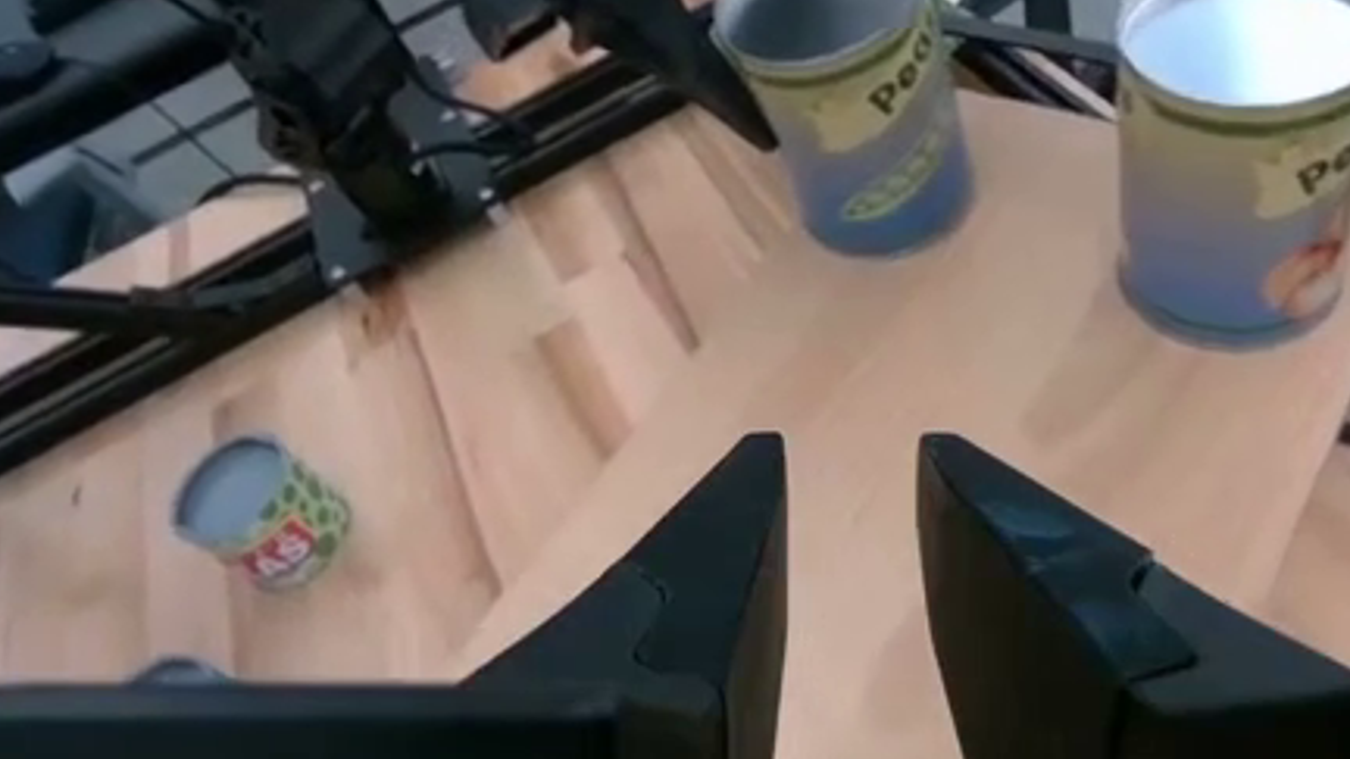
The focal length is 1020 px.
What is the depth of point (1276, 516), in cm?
27.7
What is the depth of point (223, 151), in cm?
185.7
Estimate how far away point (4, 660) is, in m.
0.55
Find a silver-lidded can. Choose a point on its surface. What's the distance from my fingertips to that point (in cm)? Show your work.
Where the fingertips would meet: at (865, 469), depth ~ 10.9 cm
Silver-lidded can: at (257, 510), depth ~ 49.7 cm
Ahead = object depth - fingertip depth = 49.7 - 10.9 = 38.8 cm
Right of the fingertips ~ -26.1 cm
Down from the fingertips ~ 8.7 cm
Distance = sqrt(ahead**2 + right**2 + down**2) = sqrt(38.8**2 + (-26.1)**2 + 8.7**2) = 47.6 cm
